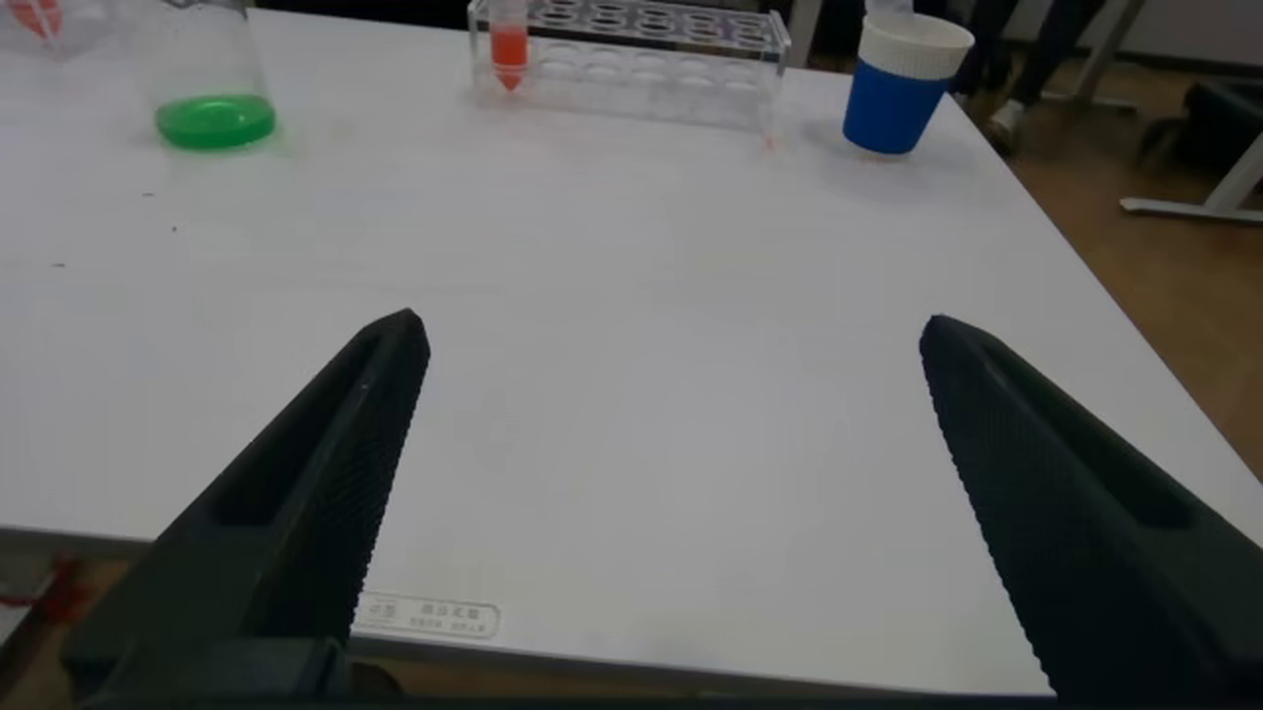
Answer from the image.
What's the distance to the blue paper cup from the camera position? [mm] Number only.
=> 443
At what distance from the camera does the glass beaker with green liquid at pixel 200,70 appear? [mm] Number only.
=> 393
